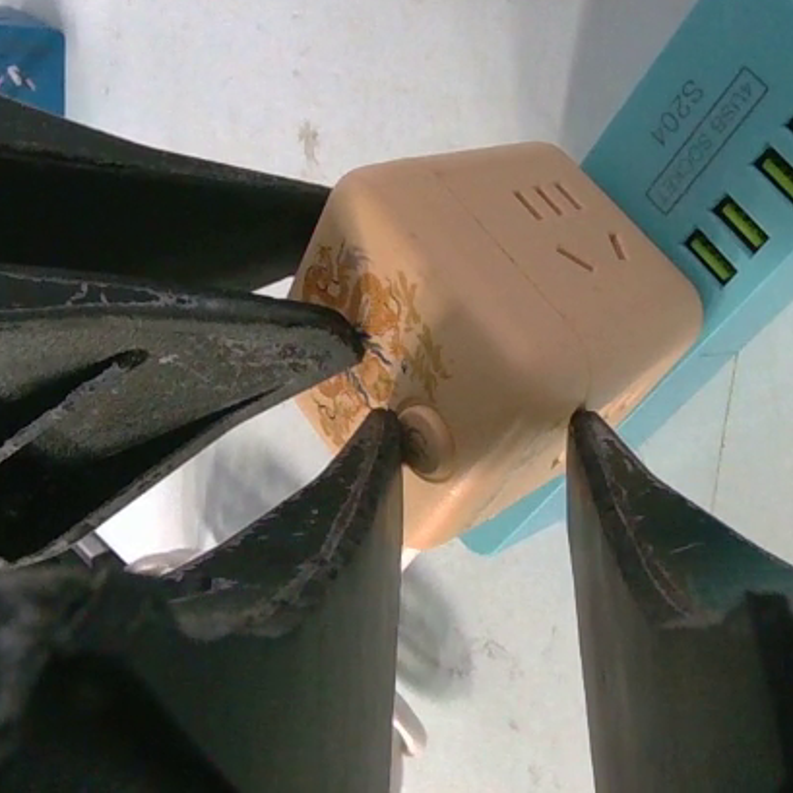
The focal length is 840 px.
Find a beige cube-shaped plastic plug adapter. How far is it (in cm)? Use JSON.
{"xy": [518, 299], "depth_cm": 13.6}
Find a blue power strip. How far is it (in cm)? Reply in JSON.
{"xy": [780, 125], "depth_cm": 14.5}
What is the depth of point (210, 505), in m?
0.392
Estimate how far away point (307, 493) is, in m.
0.105
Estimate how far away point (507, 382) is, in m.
0.129
